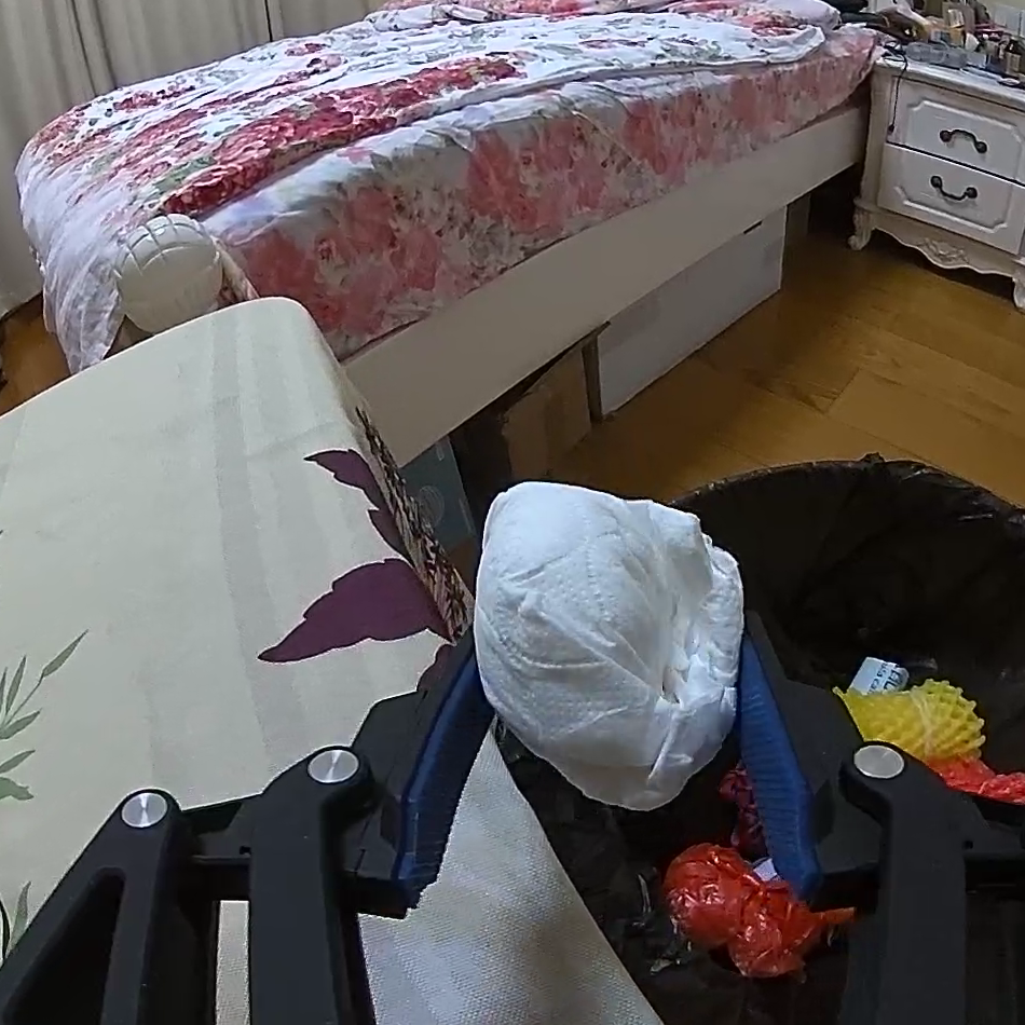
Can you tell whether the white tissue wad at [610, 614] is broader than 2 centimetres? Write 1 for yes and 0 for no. 1
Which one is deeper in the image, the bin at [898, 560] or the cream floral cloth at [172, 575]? In terms of distance to the camera, between the cream floral cloth at [172, 575] and the bin at [898, 560] the larger belongs to the bin.
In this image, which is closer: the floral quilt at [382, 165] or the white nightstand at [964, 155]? Of the two, the floral quilt at [382, 165] and the white nightstand at [964, 155], the one nearest the camera is the floral quilt.
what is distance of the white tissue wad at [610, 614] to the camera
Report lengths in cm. The distance from the camera to the white tissue wad at [610, 614] is 9.2 centimetres.
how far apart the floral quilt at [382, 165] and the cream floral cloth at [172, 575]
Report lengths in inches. The floral quilt at [382, 165] and the cream floral cloth at [172, 575] are 20.6 inches apart.
